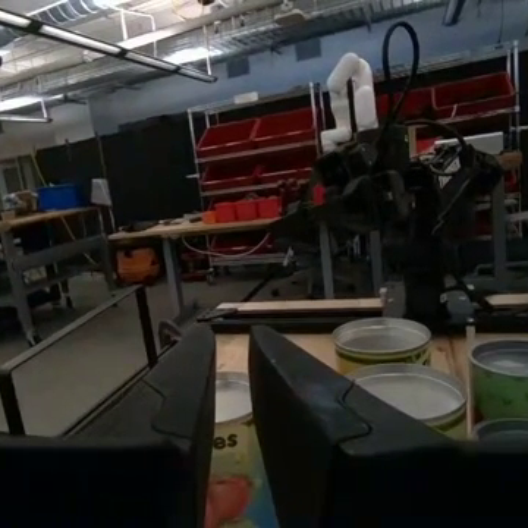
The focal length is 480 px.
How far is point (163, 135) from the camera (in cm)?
447.8
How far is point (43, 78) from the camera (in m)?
5.12
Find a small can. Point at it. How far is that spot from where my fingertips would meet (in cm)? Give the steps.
Where the fingertips would meet: at (240, 351), depth ≈ 11.0 cm
Small can: at (380, 339), depth ≈ 34.3 cm
Forward = object depth − fingertip depth = 34.3 − 11.0 = 23.3 cm
Right of the fingertips ≈ 12.3 cm
Down from the fingertips ≈ 3.2 cm
Distance = √(forward² + right² + down²) = √(23.3² + 12.3² + 3.2²) = 26.5 cm
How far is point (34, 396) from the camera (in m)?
2.88
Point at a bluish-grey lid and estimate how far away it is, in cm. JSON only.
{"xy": [514, 358], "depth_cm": 31.8}
